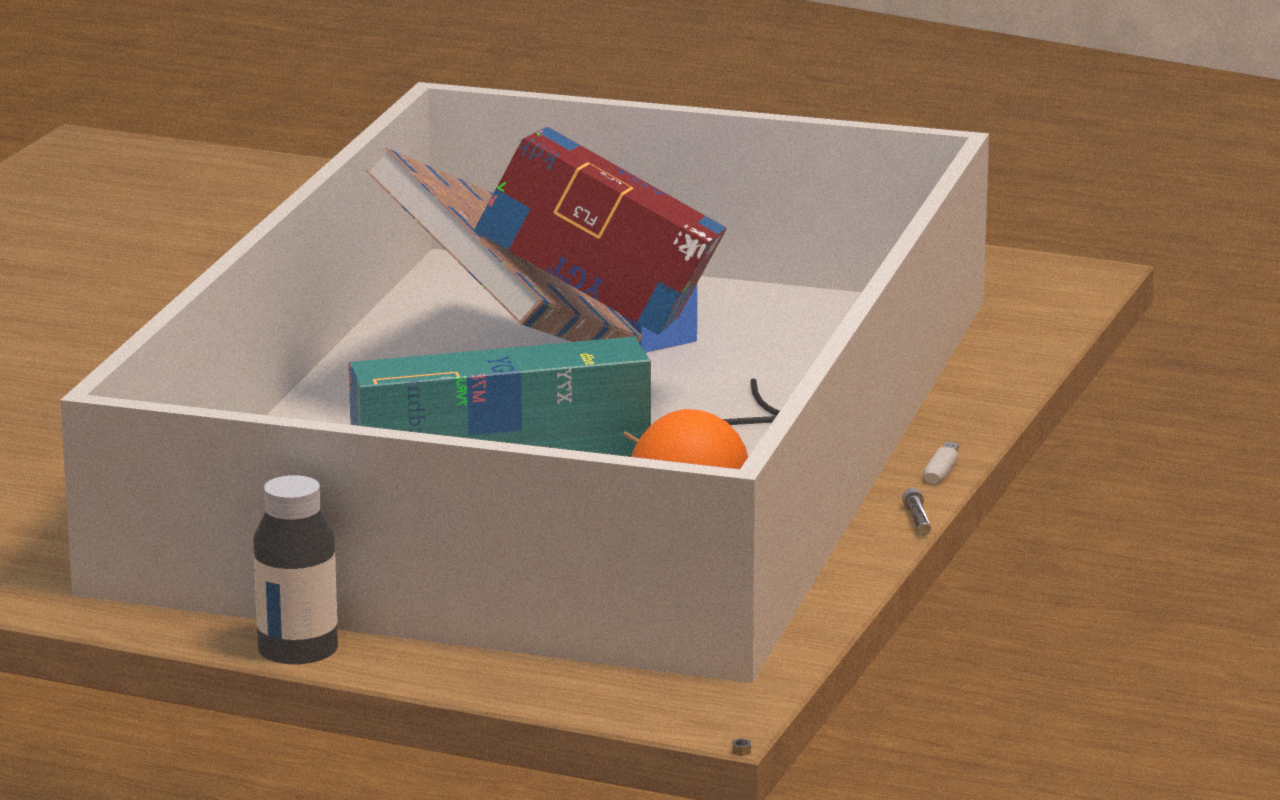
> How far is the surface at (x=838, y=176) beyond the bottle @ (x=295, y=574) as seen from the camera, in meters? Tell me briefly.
Around 0.51 meters deeper.
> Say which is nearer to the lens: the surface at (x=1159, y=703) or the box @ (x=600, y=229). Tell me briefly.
The box @ (x=600, y=229), I think.
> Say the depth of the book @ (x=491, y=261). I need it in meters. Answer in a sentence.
I'd estimate 2.44 meters.
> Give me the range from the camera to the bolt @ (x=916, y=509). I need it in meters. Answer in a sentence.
I'd say 2.38 meters.
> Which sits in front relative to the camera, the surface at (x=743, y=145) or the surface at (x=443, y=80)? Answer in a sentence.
The surface at (x=743, y=145) is closest.
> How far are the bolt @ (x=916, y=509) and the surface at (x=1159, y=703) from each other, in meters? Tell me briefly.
Around 1.34 meters, point to point.
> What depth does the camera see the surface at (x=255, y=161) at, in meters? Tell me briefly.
Estimated at 2.99 meters.
